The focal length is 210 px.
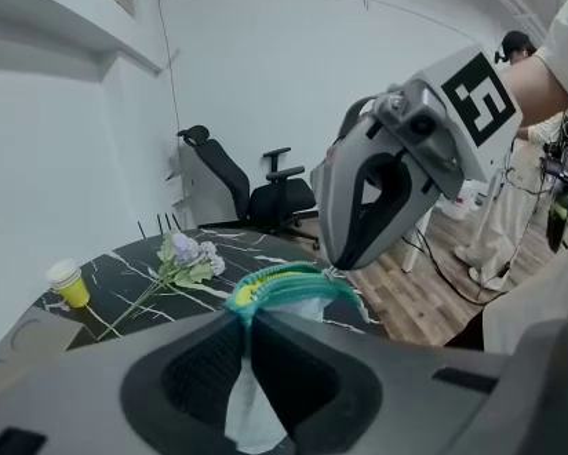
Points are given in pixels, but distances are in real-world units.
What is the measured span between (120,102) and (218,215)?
4.254 feet

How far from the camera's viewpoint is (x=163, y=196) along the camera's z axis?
1.238 meters

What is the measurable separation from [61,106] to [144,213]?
0.692 metres

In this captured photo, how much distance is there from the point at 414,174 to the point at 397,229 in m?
0.044

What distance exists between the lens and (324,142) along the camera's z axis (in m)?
1.846

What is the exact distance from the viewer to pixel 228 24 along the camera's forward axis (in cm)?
113.5

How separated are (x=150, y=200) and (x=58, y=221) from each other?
2.175 feet

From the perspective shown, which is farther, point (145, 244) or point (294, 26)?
point (294, 26)

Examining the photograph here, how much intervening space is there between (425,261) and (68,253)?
218.3cm

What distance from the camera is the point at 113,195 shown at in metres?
0.771

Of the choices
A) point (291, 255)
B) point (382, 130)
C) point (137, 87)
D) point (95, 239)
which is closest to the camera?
point (382, 130)

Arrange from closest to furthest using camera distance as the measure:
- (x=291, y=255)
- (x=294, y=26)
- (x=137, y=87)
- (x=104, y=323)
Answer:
(x=104, y=323) → (x=291, y=255) → (x=137, y=87) → (x=294, y=26)

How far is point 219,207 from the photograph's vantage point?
6.031ft

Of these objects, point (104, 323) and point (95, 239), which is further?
point (95, 239)

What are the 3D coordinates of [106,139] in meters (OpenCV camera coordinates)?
(-0.812, -0.408, 0.698)

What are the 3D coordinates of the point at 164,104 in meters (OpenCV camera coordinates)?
(-0.889, -0.960, 1.266)

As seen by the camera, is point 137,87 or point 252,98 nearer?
point 137,87

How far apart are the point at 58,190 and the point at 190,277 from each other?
54.9 centimetres

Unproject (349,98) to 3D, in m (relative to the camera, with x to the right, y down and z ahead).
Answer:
(0.632, -1.142, 1.694)

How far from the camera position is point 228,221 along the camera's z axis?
1925 millimetres

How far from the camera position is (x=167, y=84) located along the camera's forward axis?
1.215 m

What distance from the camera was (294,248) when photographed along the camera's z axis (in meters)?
0.558

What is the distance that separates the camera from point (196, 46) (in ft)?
3.786
